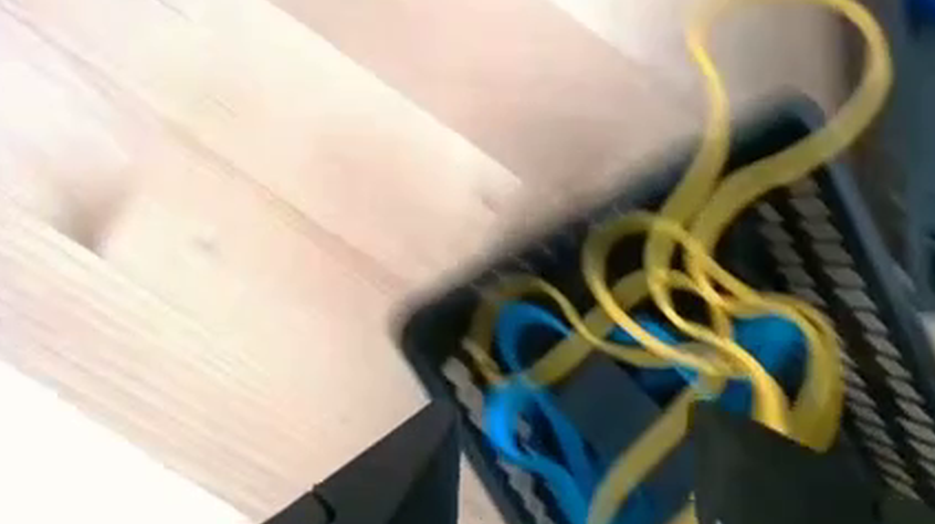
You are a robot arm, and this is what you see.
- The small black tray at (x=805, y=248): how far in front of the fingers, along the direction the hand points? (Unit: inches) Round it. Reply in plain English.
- The along-axis distance from the fingertips to the small black tray at (x=805, y=248) works out to 4 inches.
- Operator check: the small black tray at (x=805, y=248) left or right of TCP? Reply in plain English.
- Relative to the gripper, the small black tray at (x=805, y=248) is on the right.
